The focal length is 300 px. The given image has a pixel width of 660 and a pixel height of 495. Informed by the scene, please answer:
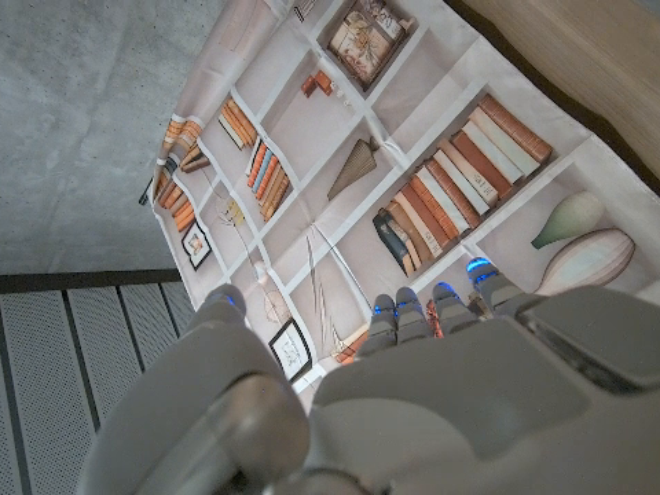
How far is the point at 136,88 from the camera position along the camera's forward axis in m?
0.972

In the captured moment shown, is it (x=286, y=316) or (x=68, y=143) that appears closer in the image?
(x=286, y=316)

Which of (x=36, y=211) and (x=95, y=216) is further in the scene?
(x=95, y=216)

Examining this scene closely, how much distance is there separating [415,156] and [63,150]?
109.2 cm

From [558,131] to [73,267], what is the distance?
1715mm

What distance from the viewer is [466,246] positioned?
0.450 m

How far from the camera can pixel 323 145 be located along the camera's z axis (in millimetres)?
640

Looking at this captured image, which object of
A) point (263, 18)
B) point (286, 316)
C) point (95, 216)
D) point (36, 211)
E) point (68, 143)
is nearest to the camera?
point (286, 316)

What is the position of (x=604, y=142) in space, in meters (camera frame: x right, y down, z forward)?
(0.337, -0.118, 0.377)

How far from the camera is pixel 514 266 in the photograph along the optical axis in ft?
1.394

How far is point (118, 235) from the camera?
4.443ft

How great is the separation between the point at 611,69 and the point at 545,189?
13.4 cm

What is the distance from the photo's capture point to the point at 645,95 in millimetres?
279

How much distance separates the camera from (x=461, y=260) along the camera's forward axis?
45.6cm

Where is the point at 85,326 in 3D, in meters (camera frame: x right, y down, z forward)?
(-1.013, 0.305, 1.262)

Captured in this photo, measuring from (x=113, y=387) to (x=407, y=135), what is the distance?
138.1 cm

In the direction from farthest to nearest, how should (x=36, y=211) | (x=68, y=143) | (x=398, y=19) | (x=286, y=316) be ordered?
(x=36, y=211)
(x=68, y=143)
(x=286, y=316)
(x=398, y=19)

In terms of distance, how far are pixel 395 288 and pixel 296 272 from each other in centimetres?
22.5

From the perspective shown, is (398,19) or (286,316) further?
(286,316)

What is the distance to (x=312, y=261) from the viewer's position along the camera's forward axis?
0.628m

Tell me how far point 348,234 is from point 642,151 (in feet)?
1.320

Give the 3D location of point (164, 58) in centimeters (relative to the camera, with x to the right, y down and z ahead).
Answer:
(-50.0, -52.3, 95.3)

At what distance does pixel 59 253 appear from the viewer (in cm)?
124.7
